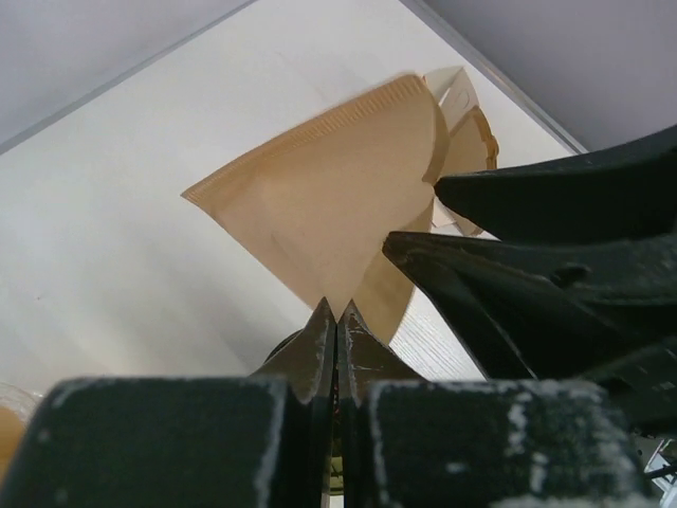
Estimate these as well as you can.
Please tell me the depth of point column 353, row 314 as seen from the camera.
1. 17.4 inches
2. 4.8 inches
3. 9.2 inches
2
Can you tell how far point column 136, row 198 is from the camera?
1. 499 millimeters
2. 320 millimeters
1
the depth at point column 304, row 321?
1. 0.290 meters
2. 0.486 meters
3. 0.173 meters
2
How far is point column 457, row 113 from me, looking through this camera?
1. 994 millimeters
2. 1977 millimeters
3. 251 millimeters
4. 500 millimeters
4
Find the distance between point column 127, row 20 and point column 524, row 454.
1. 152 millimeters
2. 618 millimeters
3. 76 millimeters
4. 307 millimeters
2
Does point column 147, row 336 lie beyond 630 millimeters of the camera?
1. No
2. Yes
1
